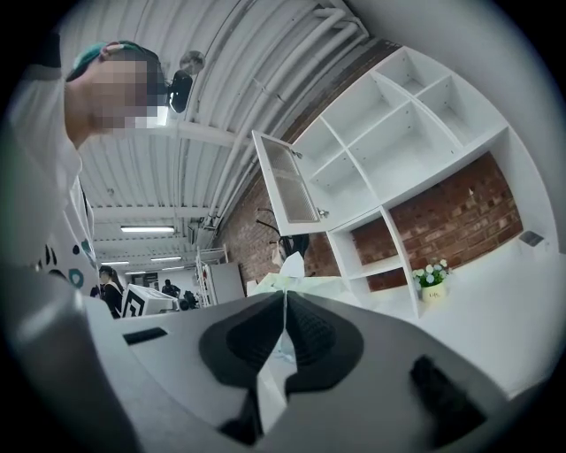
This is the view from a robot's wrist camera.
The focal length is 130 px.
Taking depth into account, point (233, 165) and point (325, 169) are 1.47 metres apart.
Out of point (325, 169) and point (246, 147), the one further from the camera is point (246, 147).
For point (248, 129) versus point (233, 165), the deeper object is point (233, 165).
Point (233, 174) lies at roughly 1.84 metres from the camera.
